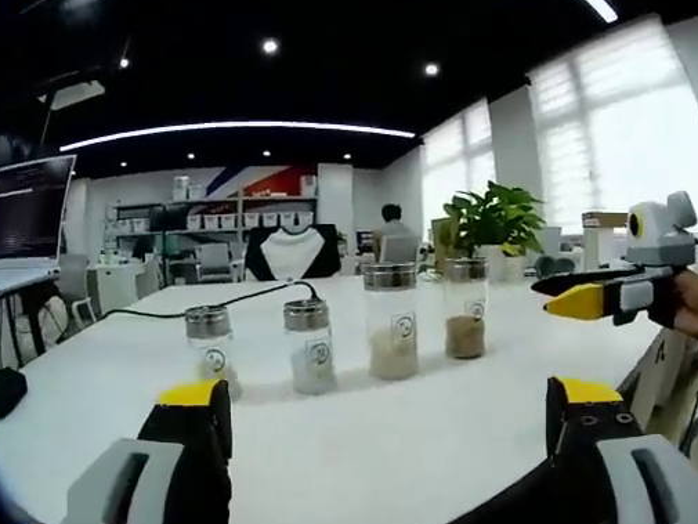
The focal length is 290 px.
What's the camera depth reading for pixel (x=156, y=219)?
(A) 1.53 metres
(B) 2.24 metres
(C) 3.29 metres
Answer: (C)
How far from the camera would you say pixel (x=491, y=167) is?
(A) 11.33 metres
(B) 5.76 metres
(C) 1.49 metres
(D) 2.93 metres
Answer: (D)
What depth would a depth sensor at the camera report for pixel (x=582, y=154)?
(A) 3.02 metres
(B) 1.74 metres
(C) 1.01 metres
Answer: (B)
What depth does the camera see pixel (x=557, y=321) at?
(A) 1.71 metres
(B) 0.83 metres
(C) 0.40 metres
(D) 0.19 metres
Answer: (C)
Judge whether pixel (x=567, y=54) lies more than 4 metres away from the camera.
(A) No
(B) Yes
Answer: (A)
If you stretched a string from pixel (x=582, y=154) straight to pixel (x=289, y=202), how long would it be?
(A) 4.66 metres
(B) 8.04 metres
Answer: (A)
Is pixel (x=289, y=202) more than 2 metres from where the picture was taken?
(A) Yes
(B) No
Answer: (A)
